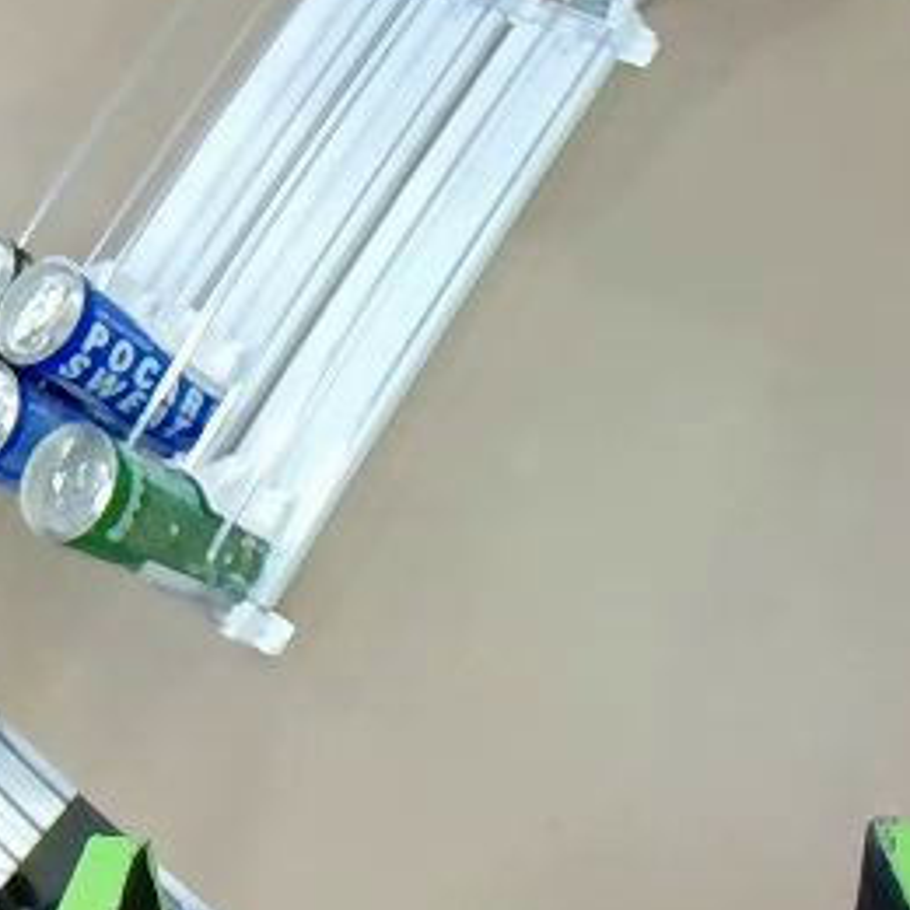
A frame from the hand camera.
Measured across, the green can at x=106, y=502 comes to two inches.
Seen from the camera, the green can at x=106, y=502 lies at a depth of twenty inches.
